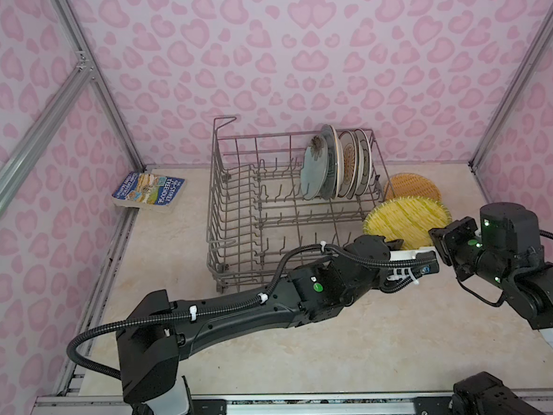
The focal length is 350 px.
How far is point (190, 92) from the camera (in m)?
1.049
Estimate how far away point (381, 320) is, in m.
0.885
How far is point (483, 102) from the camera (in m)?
1.082
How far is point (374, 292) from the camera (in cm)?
93.3
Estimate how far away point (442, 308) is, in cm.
90.6
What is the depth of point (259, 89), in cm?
104.6
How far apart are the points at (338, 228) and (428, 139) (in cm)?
46.3
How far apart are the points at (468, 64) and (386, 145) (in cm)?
34.4
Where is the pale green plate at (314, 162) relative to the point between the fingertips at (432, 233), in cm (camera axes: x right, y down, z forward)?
-20.7, -17.4, 37.7
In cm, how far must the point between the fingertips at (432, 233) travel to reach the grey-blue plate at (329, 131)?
39.8
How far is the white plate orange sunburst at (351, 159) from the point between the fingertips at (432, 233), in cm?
33.7
